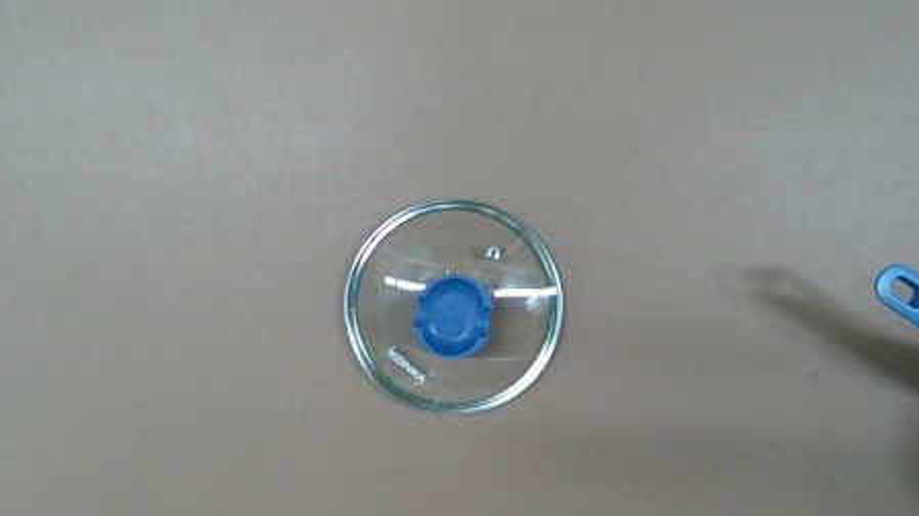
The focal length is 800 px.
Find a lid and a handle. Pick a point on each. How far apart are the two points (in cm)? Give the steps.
Lid: at (453, 310), depth ≈ 57.9 cm
Handle: at (903, 289), depth ≈ 57.3 cm
Difference across the image ≈ 32.8 cm
Depth difference = 57.9 − 57.3 = 0.6 cm
Total distance = √(difference across the image² + depth difference²) = √(32.8² + 0.6²) = 32.8 cm
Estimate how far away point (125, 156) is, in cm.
62.2
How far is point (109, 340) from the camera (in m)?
0.641
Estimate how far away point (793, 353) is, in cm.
64.3
